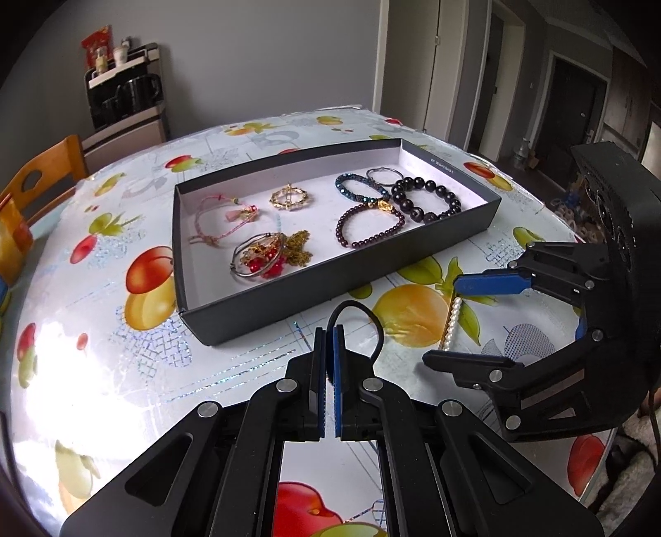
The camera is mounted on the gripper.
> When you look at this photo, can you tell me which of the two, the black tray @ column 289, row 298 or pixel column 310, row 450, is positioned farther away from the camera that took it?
black tray @ column 289, row 298
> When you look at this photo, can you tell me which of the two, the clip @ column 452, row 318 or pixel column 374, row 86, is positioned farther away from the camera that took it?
pixel column 374, row 86
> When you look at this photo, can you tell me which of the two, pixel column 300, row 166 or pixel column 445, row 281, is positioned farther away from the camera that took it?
pixel column 300, row 166
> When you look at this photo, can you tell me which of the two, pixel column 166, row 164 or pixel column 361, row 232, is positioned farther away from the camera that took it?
pixel column 166, row 164
